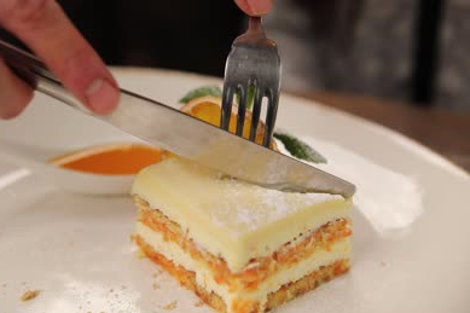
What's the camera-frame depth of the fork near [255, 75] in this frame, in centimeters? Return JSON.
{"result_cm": 39.9}
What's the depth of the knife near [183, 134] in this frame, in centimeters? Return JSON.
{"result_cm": 38.6}
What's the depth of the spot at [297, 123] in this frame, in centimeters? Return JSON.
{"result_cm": 52.0}
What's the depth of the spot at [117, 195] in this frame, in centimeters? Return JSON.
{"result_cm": 47.2}
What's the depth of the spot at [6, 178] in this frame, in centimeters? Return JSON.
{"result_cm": 48.1}
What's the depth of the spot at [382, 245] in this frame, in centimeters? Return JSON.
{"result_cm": 43.8}
